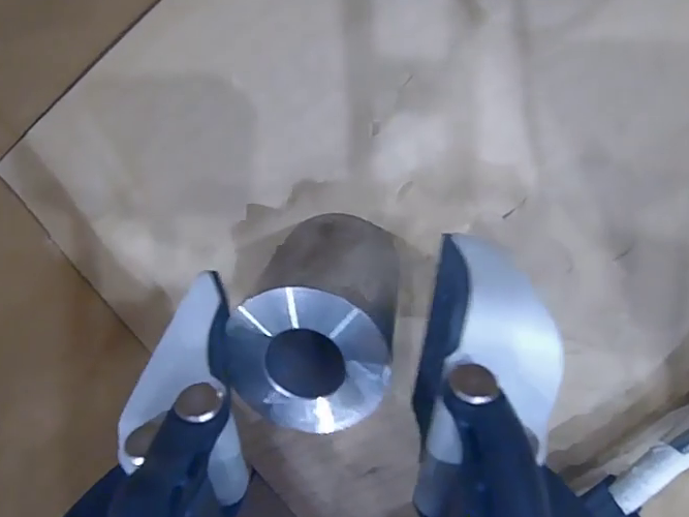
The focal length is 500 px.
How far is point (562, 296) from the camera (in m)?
0.15
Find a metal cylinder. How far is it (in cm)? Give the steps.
Pixel: (318, 350)
Endpoints: (232, 314), (394, 329)
Span in pixels = √((394 - 232)² + (329 - 314)²) = 163 px
Real span ≈ 3.6 cm
Distance from the camera = focal length · real span / span in pixels = 500 · 3.6 / 163 = 11.0 cm
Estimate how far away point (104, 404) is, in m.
0.17
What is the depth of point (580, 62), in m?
0.13
